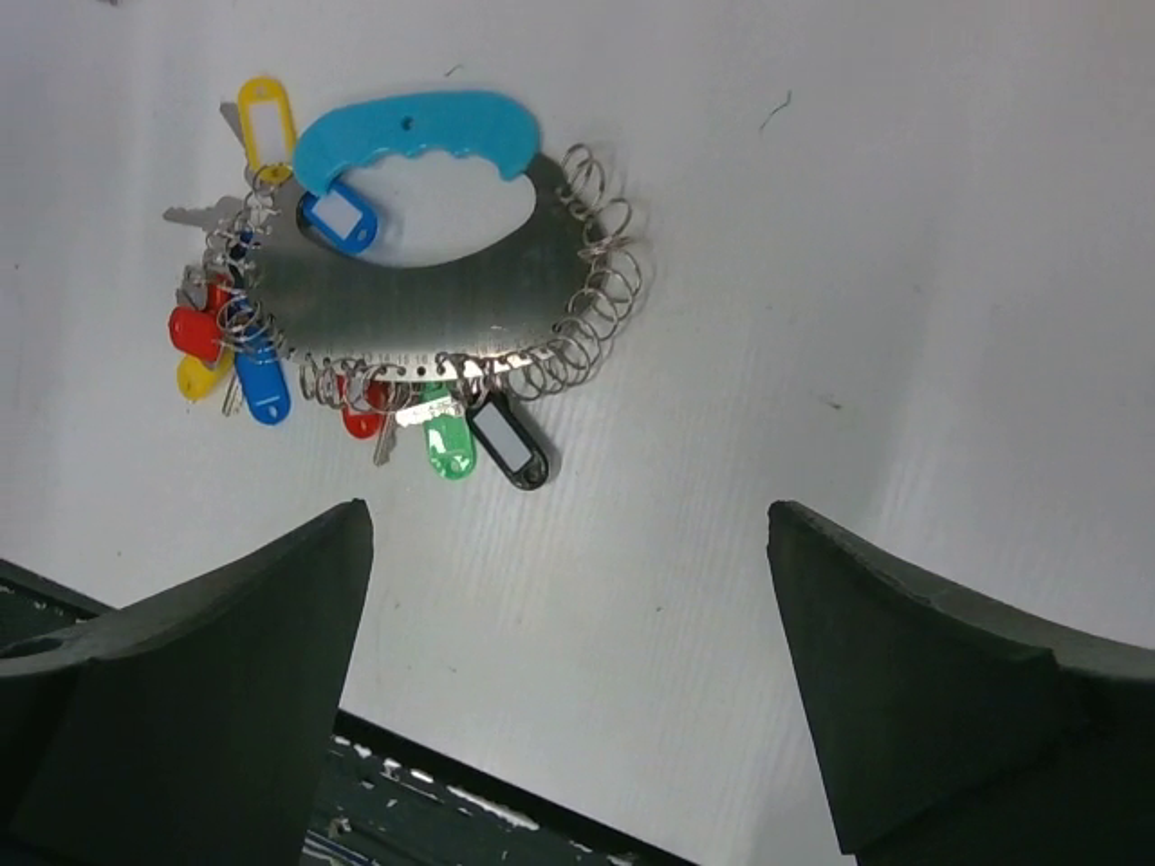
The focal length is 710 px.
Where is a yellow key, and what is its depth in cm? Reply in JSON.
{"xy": [262, 100], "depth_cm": 32.8}
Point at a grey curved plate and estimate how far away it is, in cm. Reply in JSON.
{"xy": [491, 302], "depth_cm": 29.9}
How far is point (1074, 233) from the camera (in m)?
0.234
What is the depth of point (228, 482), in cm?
35.9
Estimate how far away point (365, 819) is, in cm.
35.0
